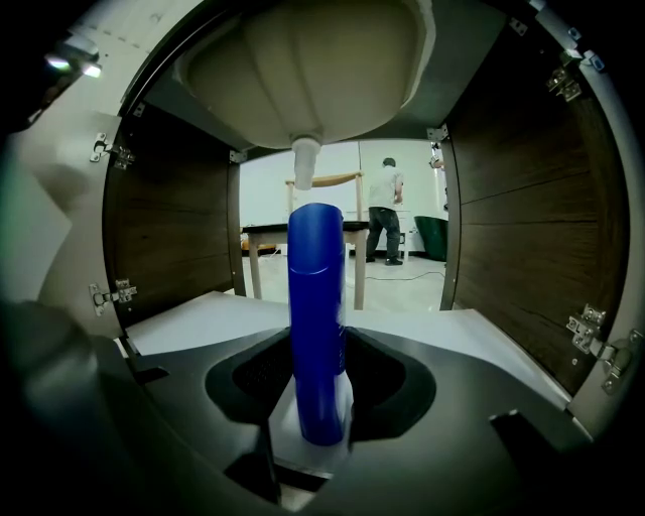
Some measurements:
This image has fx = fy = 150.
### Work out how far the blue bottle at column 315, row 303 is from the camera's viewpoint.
I'd estimate 77 mm.

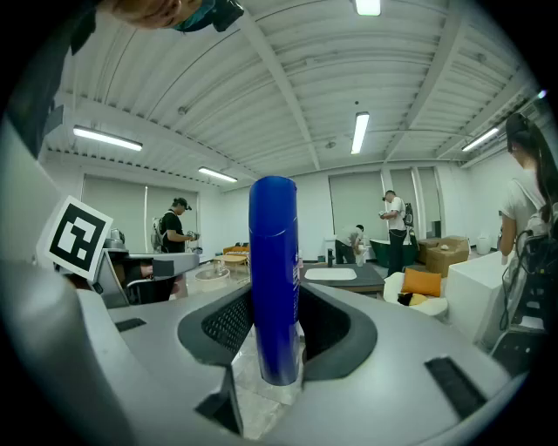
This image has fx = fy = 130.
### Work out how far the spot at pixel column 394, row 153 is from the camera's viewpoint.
I'd estimate 2455 mm.

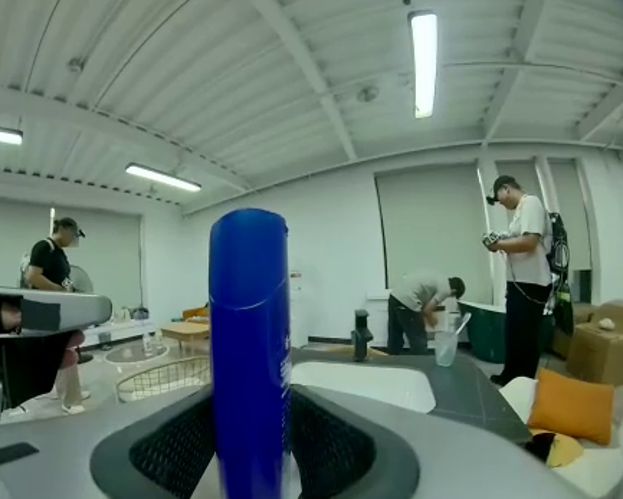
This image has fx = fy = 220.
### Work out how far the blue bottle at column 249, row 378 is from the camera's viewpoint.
I'd estimate 69 mm.

